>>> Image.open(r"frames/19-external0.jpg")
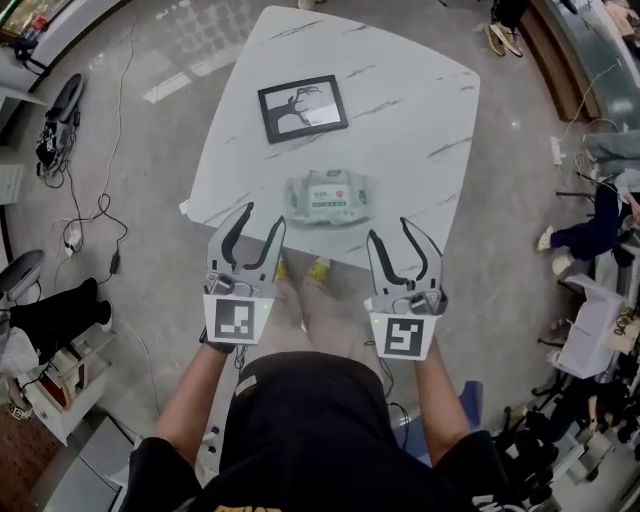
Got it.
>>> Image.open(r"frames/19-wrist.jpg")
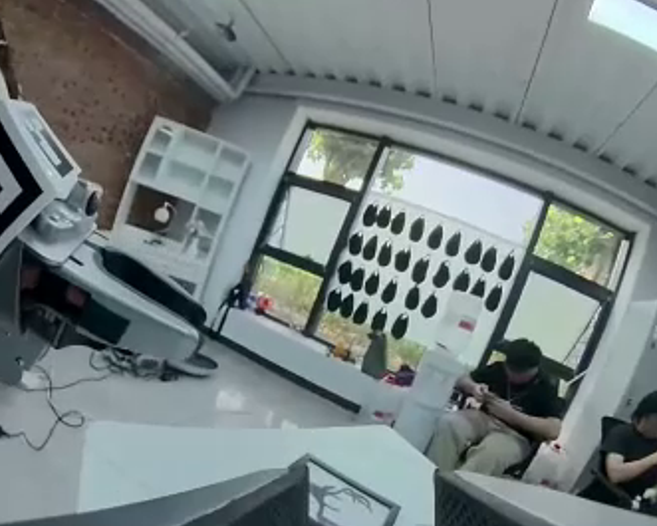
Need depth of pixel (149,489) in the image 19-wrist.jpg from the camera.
0.3 m

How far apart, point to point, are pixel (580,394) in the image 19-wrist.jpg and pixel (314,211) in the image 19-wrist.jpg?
3.1 m

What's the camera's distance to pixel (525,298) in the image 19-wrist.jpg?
2.3 m

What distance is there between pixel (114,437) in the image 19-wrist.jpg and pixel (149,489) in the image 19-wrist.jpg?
0.1 m

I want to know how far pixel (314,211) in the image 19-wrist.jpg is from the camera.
3.2 m

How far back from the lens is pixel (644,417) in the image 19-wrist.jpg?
1.0 m

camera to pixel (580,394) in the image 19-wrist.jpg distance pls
1.8 m

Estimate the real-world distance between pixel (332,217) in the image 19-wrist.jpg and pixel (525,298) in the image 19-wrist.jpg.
2.0 m

